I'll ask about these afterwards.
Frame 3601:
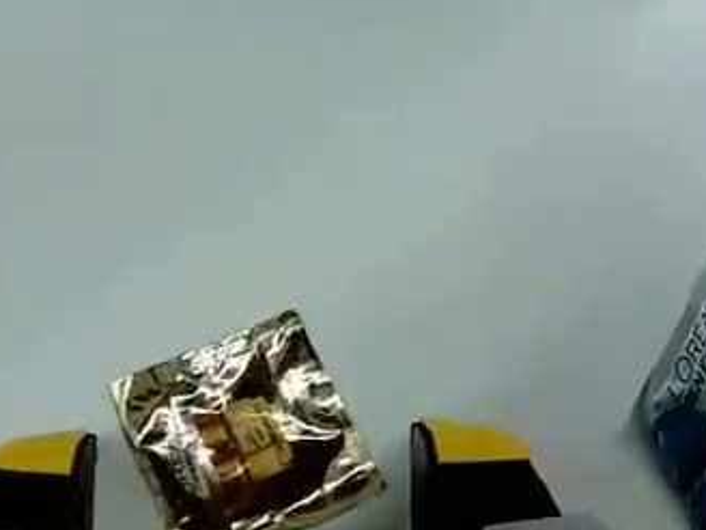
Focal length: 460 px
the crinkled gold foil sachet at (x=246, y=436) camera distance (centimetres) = 12.7
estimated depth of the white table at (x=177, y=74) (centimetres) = 17.3
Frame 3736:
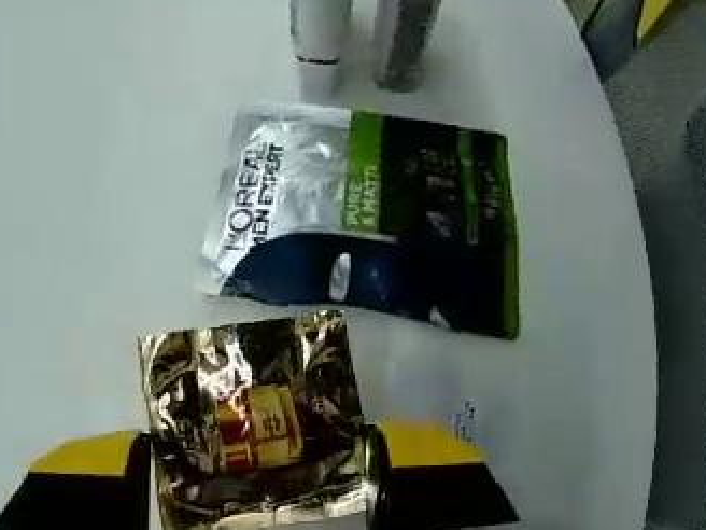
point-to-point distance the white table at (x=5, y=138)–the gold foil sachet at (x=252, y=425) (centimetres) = 25.1
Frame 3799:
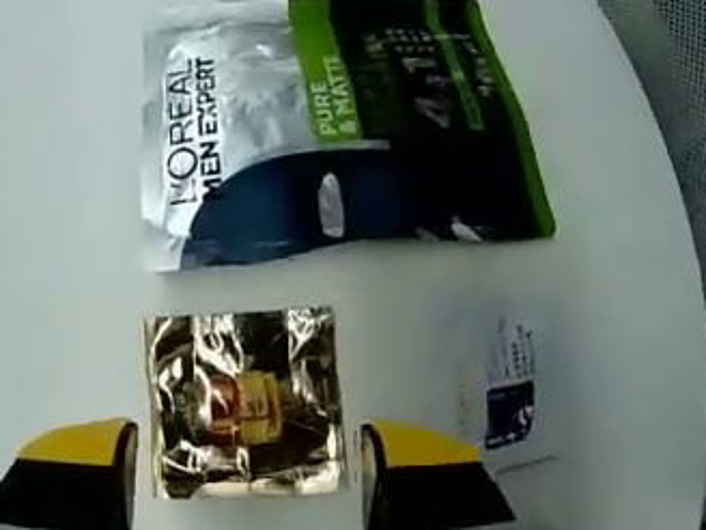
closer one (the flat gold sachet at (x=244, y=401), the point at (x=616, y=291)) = flat gold sachet at (x=244, y=401)
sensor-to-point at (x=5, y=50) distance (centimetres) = 15.3
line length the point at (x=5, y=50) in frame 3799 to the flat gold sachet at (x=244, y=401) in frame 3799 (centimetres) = 19.7
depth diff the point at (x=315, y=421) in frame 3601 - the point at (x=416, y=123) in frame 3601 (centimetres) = -5.1
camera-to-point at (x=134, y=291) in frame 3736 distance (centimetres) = 20.2
